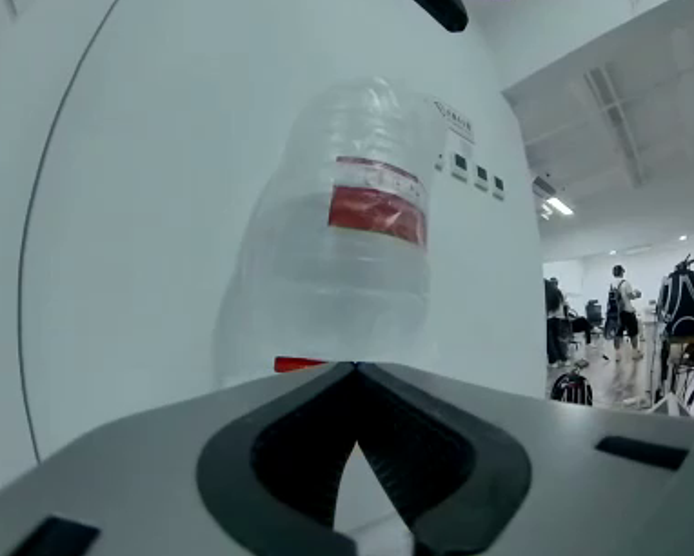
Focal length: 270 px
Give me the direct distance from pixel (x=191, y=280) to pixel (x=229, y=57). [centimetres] 50 centimetres
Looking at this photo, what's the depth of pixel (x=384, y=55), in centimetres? 74 centimetres
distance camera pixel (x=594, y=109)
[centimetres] 237 centimetres
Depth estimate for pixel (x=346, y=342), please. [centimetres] 36 centimetres
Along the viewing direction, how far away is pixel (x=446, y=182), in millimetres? 837 millimetres
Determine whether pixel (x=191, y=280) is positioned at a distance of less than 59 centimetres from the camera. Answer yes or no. yes
